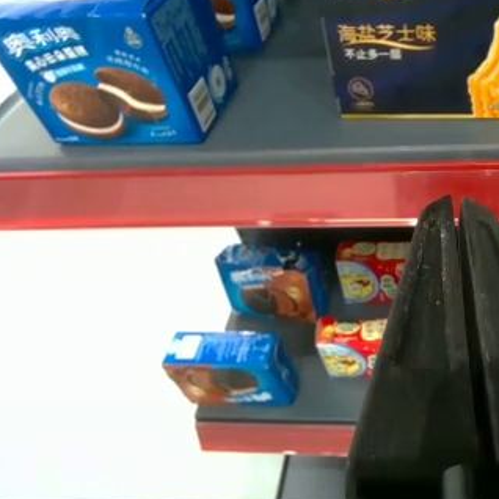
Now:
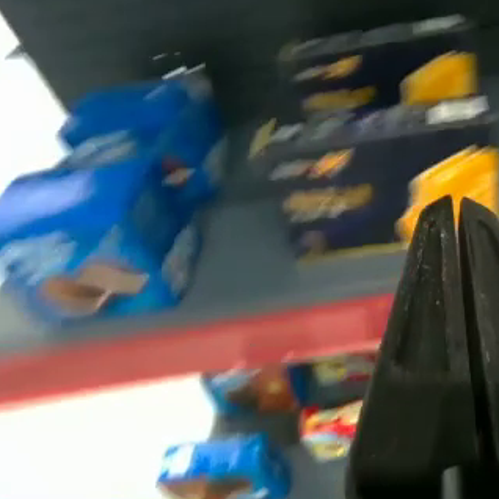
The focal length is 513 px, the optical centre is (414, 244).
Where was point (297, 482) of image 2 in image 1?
[304, 391]
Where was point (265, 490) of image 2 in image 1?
[270, 394]
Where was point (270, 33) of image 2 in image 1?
out of view
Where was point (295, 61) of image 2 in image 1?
out of view
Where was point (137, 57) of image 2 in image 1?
out of view
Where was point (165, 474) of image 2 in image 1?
[171, 356]
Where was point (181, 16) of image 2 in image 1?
out of view
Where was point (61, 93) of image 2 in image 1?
out of view
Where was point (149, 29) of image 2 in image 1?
out of view
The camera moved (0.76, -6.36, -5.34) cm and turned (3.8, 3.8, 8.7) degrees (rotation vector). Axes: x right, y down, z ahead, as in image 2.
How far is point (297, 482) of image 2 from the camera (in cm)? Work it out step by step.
In image 1: (304, 391)
Lens distortion: small
Without the rotation = (304, 391) rotated by (-3.8, -3.8, -8.7) degrees = (292, 449)
Shift in y = 449 - 482 = -33 px
Pixels from centre = 449 - 244 = 205 px
Depth = (focal length · move down - pixels from centre · move ahead) / shift = (513 · (-6.36) - 205 · (-5.34)) / (-33) = (-3262.68 - (-1094.7)) / (-33) = -2167.98 / (-33) = 65.7 cm
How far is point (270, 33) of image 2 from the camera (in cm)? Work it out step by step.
In image 1: out of view, so can't triangulate
Estimated depth ≈ 50.2 cm
